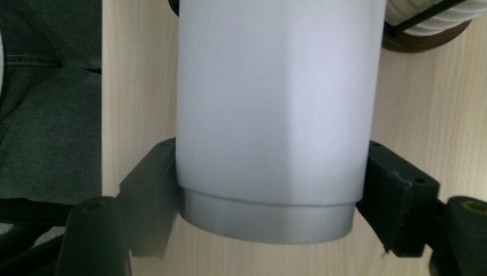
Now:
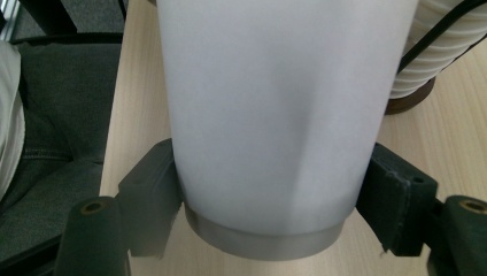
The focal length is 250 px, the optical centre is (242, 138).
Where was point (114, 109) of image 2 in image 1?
[104, 21]
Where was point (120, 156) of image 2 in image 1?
[117, 78]
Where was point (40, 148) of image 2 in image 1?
[24, 54]
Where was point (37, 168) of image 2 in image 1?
[25, 75]
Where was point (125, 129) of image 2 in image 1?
[120, 46]
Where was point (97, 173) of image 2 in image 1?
[91, 83]
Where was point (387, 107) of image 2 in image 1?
[409, 46]
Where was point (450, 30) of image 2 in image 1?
out of view
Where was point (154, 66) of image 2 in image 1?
out of view
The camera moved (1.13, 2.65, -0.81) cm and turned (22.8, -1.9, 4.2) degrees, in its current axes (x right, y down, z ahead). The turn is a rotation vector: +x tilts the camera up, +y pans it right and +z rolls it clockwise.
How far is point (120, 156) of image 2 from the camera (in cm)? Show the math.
Match in image 1: (117, 78)
Lens distortion: small
Corrected for the turn = (117, 78) rotated by (-22.8, 1.9, -4.2) degrees = (128, 188)
Disparity in y = 188 - 156 = 32 px
Pixels from centre = 188 - 138 = 50 px
Depth = (focal length * move down - pixels from centre * move ahead) / disparity = (250 * 2.65 - 50 * (-0.81)) / 32 = (662.5 - (-40.5)) / 32 = 703 / 32 = 22.0 cm
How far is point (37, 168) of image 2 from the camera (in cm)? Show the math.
Match in image 1: (25, 75)
Lens distortion: small
Corrected for the turn = (25, 75) rotated by (-22.8, 1.9, -4.2) degrees = (40, 192)
Disparity in y = 192 - 168 = 24 px
Pixels from centre = 192 - 138 = 54 px
Depth = (focal length * move down - pixels from centre * move ahead) / disparity = (250 * 2.65 - 54 * (-0.81)) / 24 = (662.5 - (-43.74)) / 24 = 706.24 / 24 = 29.4 cm
